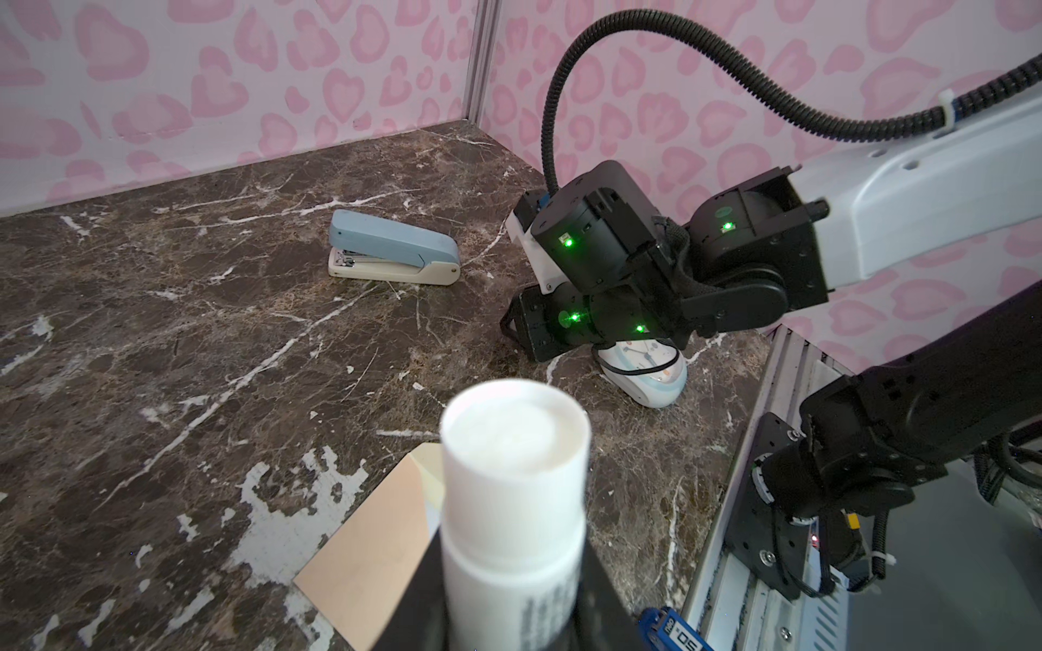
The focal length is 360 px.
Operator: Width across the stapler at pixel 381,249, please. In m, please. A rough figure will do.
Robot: 0.07
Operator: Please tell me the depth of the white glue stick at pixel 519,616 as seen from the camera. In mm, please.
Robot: 57
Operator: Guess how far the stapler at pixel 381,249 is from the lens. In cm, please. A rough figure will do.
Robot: 41
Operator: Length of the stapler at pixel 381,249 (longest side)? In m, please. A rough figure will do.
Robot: 0.14
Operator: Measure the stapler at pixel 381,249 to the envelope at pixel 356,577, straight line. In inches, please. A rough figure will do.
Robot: 11
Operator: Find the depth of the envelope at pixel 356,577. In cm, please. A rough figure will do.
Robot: 26
